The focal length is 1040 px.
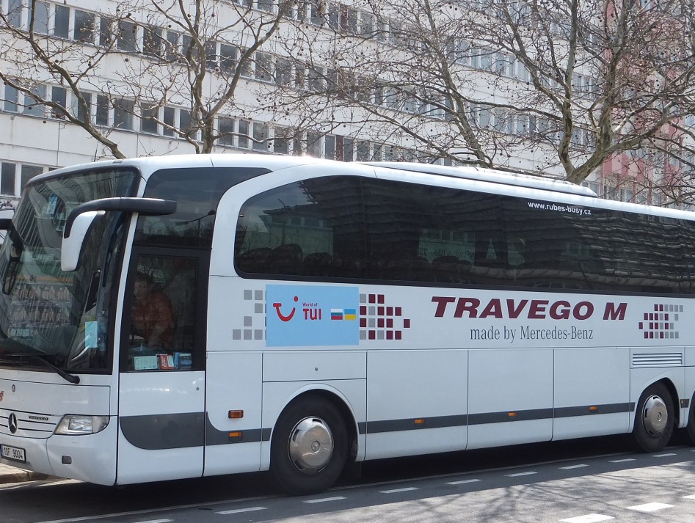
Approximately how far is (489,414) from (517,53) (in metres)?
9.15

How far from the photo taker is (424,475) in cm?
1211

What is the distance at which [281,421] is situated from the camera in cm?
1035

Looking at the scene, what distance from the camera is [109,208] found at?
917 cm

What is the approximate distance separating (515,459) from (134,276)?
662 centimetres

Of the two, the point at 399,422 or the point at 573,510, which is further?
the point at 399,422

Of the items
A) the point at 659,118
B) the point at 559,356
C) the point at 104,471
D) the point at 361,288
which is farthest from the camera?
the point at 659,118

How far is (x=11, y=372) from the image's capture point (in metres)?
9.81

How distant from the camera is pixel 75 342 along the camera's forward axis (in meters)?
9.23

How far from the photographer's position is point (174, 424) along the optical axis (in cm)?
946

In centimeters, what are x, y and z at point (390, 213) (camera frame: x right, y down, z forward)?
(47, -53, 1148)

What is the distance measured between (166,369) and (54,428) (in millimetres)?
1088

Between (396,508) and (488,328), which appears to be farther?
(488,328)

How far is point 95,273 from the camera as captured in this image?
9345mm

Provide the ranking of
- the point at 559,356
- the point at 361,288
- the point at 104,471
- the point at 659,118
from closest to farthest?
the point at 104,471 < the point at 361,288 < the point at 559,356 < the point at 659,118

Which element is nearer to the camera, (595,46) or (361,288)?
(361,288)

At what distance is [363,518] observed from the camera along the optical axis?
29.8ft

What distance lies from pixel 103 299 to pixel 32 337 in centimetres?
88

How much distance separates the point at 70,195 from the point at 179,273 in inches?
53.1

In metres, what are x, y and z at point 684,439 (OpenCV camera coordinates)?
(5.11, 2.70, 15.68)

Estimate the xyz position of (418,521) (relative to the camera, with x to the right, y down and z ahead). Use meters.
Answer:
(0.61, 2.22, 8.92)

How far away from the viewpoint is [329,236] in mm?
10801

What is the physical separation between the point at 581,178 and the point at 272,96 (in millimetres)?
6597
